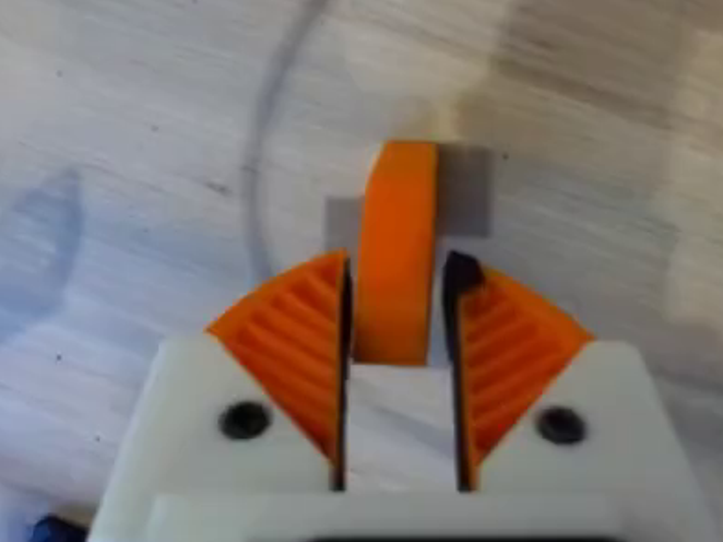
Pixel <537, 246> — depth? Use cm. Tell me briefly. Pixel <537, 246> is at a depth of 25 cm.
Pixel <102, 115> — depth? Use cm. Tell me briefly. Pixel <102, 115> is at a depth of 25 cm.
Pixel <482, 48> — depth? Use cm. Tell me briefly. Pixel <482, 48> is at a depth of 22 cm.
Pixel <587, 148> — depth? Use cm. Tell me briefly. Pixel <587, 148> is at a depth of 23 cm.
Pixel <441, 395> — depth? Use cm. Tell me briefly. Pixel <441, 395> is at a depth of 28 cm.
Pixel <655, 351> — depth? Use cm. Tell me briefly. Pixel <655, 351> is at a depth of 26 cm.
